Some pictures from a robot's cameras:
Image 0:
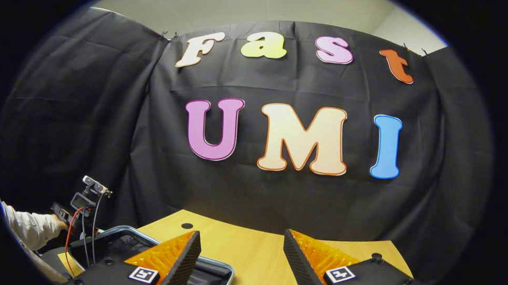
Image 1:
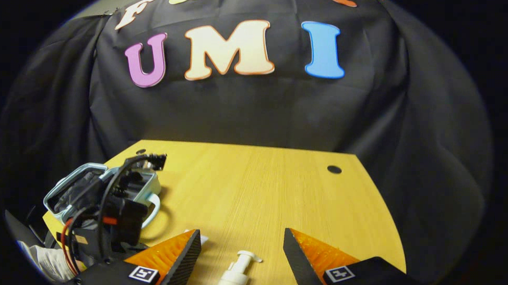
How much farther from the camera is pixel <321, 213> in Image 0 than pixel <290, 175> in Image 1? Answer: 3.7 inches
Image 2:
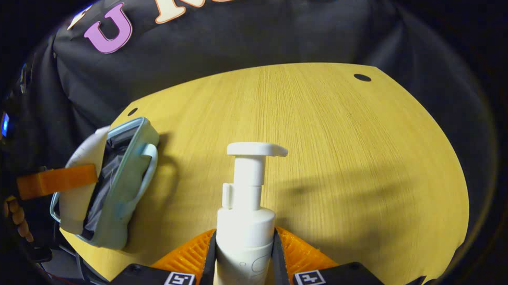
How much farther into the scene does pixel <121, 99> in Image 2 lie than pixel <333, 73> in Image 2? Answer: approximately 8.6 inches
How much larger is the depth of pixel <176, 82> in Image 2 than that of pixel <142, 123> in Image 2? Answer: approximately 13.2 inches
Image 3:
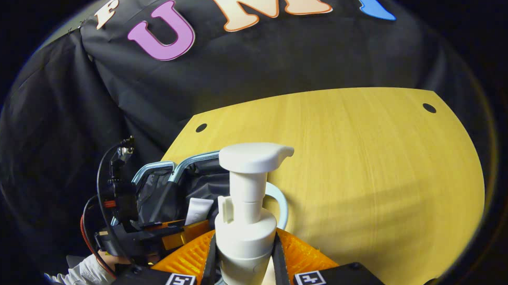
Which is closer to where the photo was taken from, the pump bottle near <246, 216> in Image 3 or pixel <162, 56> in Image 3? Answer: the pump bottle near <246, 216> in Image 3
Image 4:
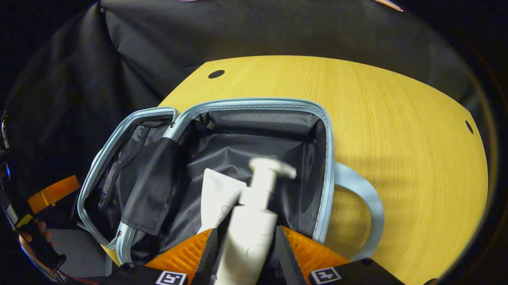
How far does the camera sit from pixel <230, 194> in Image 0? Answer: approximately 28.9 inches
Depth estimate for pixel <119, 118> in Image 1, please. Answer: approximately 31.1 inches
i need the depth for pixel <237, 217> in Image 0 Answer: approximately 28.3 inches
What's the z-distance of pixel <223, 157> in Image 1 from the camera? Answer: approximately 25.7 inches
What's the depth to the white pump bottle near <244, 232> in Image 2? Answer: approximately 3.8 inches
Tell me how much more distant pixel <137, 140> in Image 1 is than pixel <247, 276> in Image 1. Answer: approximately 25.0 inches
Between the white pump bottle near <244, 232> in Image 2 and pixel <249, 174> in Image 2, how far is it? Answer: approximately 1.8 inches
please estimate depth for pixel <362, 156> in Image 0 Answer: approximately 24.0 inches
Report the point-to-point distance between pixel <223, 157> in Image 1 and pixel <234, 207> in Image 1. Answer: approximately 11.5 inches
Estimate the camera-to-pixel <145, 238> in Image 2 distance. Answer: approximately 7.7 inches
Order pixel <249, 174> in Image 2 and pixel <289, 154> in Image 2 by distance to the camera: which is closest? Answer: pixel <249, 174> in Image 2
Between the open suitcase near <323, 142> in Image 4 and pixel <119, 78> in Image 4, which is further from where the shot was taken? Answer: pixel <119, 78> in Image 4
